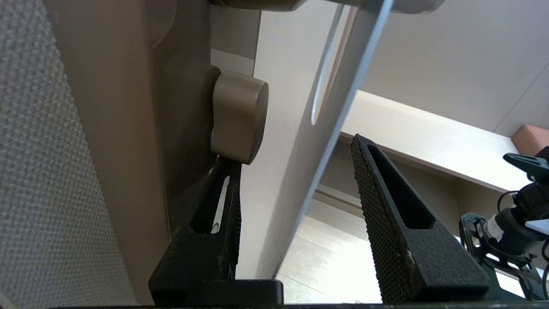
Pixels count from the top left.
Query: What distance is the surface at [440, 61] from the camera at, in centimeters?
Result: 102.9
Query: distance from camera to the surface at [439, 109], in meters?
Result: 1.124
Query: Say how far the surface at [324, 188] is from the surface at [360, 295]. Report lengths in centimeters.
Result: 52.5
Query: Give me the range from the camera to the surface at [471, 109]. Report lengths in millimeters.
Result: 1094
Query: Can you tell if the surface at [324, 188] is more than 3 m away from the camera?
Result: No.
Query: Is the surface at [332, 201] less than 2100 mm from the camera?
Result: Yes.
